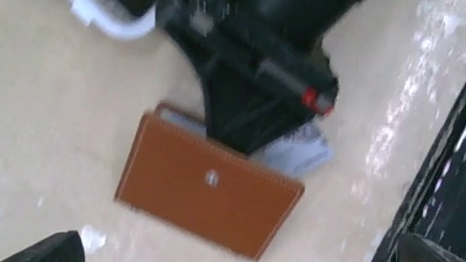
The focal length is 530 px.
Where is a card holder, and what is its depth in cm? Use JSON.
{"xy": [193, 183], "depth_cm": 32.4}
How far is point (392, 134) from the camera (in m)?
0.37
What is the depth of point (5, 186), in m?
0.35
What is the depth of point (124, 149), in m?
0.35
